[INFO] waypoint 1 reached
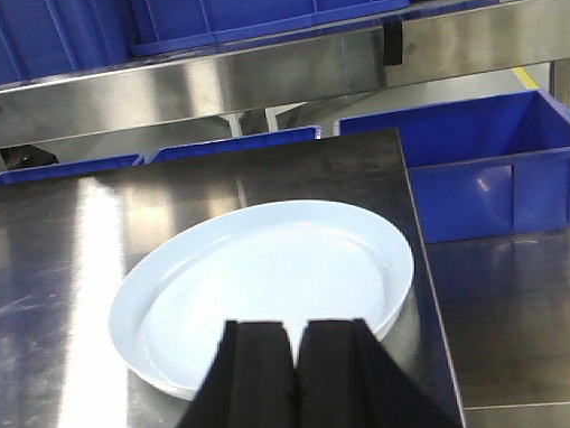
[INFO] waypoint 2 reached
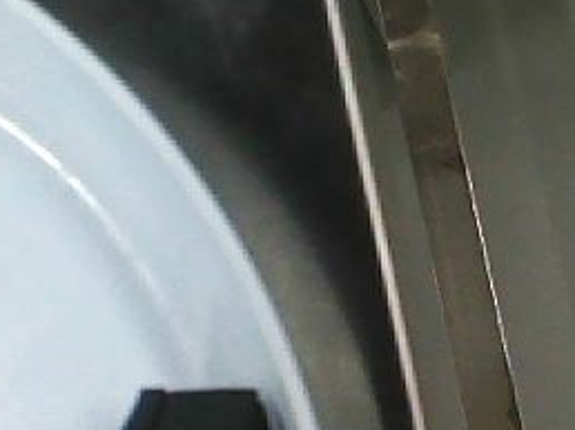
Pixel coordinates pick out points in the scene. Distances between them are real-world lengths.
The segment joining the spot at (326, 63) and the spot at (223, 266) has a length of 3.1 centimeters.
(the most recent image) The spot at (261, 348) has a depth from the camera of 12.7 centimeters.
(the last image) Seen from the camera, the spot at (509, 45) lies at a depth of 97.3 centimeters.
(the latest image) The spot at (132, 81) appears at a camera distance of 15.3 centimeters.
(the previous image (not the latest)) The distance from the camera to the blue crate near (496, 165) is 99.8 centimeters.
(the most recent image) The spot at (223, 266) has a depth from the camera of 13.0 centimeters.
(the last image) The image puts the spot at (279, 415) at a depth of 12.2 centimeters.
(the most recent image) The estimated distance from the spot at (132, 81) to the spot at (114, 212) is 2.0 centimeters.
